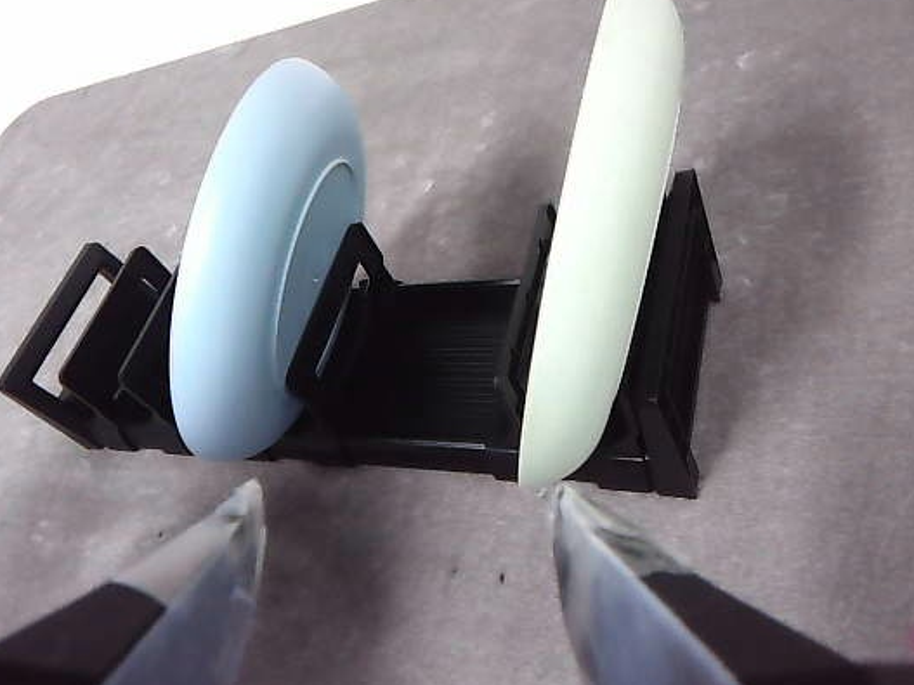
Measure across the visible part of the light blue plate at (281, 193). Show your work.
True size ≈ 18.0 cm
Edge pixels: (200, 454), (322, 71)
Apparent size = √((322 - 200)² + (454 - 71)²) = 402 px
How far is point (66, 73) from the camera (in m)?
0.916
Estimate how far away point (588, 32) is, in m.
0.560
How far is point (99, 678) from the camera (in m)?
0.074
